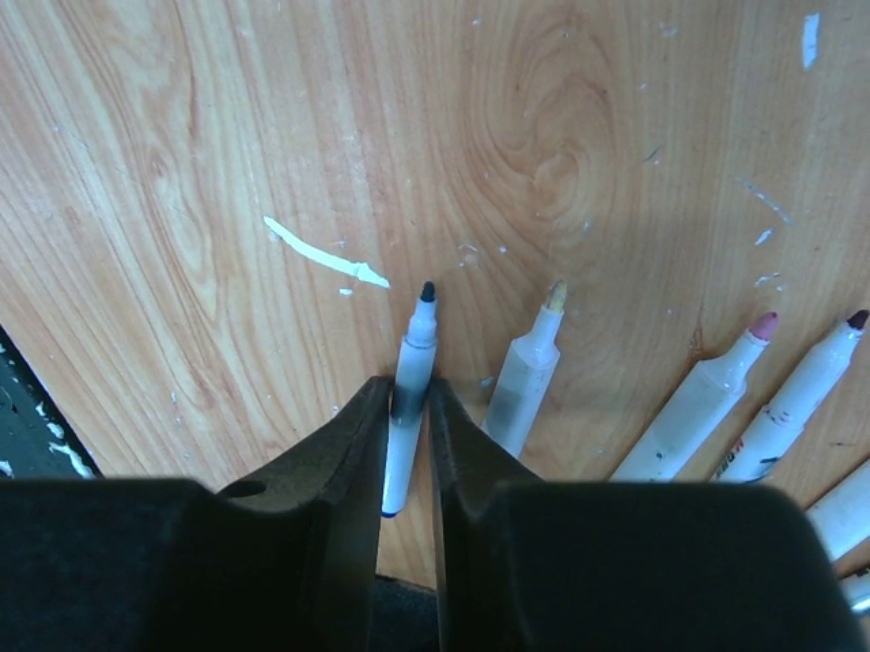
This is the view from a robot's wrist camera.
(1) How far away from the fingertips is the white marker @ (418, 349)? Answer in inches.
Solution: 0.7 inches.
